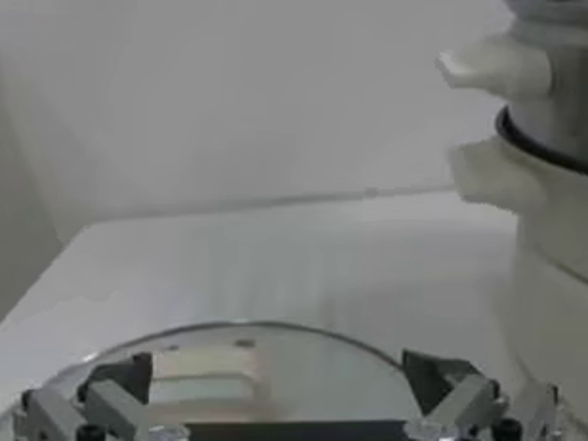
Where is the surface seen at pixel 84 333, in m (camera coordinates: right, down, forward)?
(-0.165, 0.088, 0.481)

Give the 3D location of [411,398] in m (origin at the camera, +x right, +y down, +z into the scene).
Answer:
(0.068, 0.104, 0.375)

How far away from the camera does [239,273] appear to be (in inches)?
21.81

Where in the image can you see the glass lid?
(205, 363)

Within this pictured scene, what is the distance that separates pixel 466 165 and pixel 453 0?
0.338m

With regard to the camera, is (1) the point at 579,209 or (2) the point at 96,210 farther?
(2) the point at 96,210

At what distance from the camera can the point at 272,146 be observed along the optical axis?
2.268ft

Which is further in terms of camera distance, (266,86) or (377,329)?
(266,86)

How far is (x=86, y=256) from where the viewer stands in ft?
2.032

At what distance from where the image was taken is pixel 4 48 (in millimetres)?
658

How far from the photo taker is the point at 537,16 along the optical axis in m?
0.306

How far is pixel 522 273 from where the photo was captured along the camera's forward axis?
1.223ft

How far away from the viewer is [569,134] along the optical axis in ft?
0.979

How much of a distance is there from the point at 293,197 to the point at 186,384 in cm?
40.9

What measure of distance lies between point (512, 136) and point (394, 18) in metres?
0.340

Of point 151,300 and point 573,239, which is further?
point 151,300

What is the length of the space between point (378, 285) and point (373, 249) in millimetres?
73

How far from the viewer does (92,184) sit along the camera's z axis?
2.317 feet
